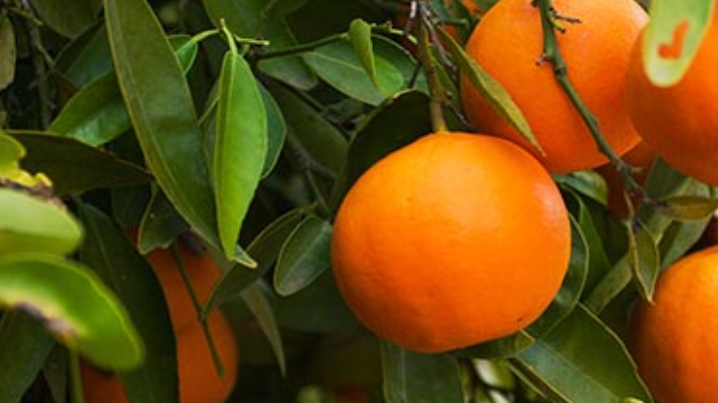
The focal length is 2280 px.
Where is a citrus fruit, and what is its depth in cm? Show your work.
Pixel: (450, 241)
Edge pixels: (336, 280), (562, 205)
Apparent size = sqrt((562 - 336)**2 + (280 - 205)**2) = 238 px
Real size ~ 6.9 cm
Depth = focal length * real size / apparent size = 2280 * 6.9 / 238 = 66.1 cm
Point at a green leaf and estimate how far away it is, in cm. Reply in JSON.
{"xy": [155, 95], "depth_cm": 67.2}
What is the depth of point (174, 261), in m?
0.79
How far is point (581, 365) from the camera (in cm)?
72.9
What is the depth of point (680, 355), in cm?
76.8
